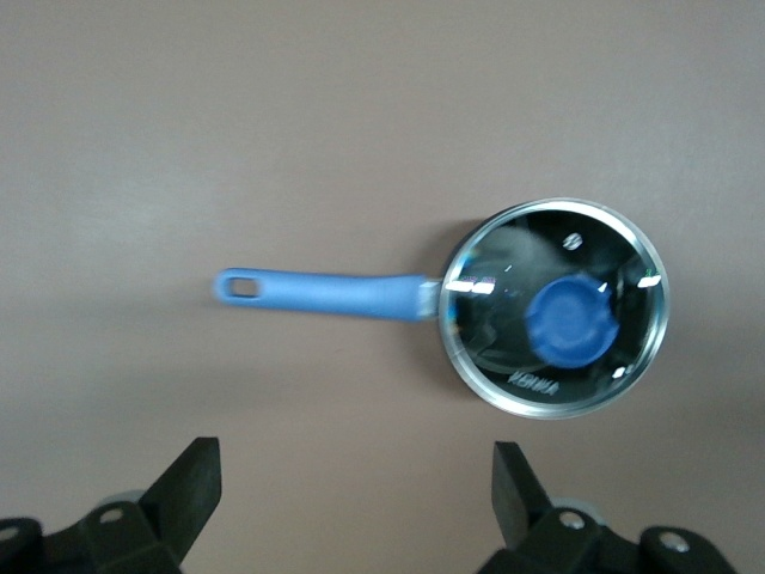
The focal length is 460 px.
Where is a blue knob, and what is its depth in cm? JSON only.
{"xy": [571, 328], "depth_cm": 32.3}
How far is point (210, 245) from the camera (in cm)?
44.8
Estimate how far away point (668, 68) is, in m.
0.421
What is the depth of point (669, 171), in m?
0.431
